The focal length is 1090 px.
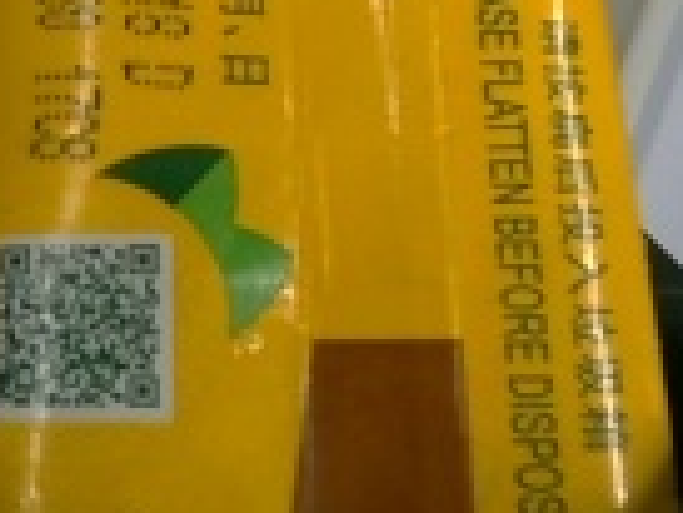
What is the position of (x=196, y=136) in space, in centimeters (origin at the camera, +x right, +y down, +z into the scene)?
(-1.0, -0.8, 7.3)

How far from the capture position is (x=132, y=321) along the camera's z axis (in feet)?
0.231

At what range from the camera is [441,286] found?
7.5 cm

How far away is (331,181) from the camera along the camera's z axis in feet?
0.245

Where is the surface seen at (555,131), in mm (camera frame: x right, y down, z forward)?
(14, -9, 78)

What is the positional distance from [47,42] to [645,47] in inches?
4.70

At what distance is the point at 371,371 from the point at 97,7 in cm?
3.1

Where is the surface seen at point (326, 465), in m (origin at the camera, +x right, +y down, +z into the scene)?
(-0.001, 0.013, 0.071)

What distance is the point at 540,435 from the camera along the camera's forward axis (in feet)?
0.244

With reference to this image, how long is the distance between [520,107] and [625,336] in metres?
0.017

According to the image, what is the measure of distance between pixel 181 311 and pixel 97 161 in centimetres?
1.2

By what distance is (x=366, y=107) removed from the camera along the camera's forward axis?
76 mm

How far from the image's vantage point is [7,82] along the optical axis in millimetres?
71

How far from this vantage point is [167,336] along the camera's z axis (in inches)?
2.78

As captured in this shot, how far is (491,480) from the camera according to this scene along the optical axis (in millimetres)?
73

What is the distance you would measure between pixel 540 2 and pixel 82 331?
4.0cm

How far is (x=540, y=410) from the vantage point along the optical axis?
0.246ft
